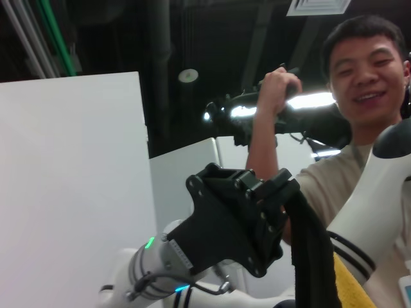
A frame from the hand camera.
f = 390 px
Input: From the camera's point of view, is the spot at pixel (x=171, y=146) more than 200 cm away?
Output: Yes
Input: Is the spot at pixel (x=152, y=232) in front of the spot at pixel (x=309, y=31), as seen from the camera?
Output: Yes
Input: Depth comparison between the spot at pixel (x=90, y=146) and the spot at pixel (x=29, y=277): which is farther? Tell me briefly.
Output: Farther: the spot at pixel (x=90, y=146)
Input: what is distance of the spot at pixel (x=121, y=139) to the camera
I need it in cm. A rough figure will do. Answer in a sentence.
Output: It's about 94 cm away.
